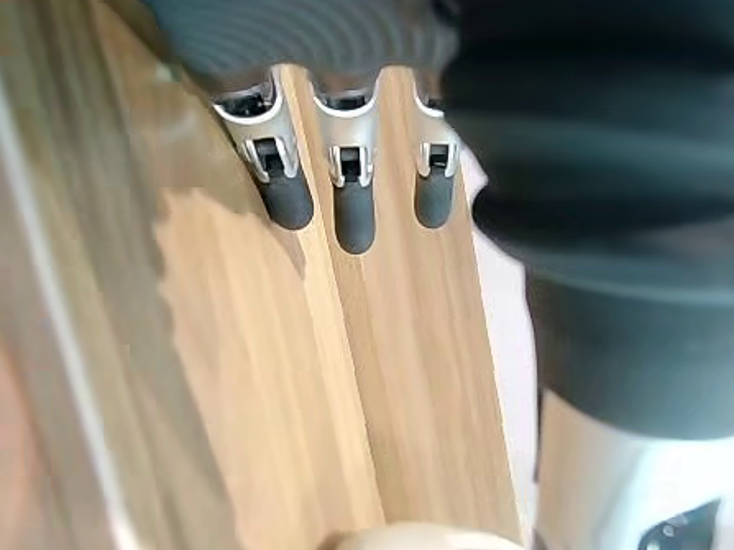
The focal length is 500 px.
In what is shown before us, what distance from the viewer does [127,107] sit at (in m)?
0.082

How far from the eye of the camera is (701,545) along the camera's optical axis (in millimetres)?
96

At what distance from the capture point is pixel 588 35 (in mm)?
43

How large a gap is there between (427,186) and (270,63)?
0.415 ft

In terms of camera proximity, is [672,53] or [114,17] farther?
[114,17]

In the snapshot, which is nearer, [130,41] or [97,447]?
[97,447]

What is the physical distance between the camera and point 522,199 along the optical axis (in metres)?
0.052

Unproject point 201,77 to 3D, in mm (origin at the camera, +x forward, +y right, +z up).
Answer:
(78, -25, 30)

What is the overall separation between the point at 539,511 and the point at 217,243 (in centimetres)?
7.4

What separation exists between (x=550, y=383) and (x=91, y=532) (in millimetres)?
55

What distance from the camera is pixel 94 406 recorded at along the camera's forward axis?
5.5cm

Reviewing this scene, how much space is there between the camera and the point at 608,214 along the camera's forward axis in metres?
0.046

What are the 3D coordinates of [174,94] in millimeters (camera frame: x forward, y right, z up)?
(86, -32, 30)

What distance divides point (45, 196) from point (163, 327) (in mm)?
26

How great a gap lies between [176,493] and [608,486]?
0.185 ft

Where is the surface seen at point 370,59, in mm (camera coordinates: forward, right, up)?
(70, 1, 30)

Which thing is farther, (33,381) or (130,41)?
(130,41)

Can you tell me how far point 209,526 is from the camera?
76mm

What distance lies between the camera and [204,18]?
0.191 feet

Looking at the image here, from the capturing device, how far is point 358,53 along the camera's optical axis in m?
0.068

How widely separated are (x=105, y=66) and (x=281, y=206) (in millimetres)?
67
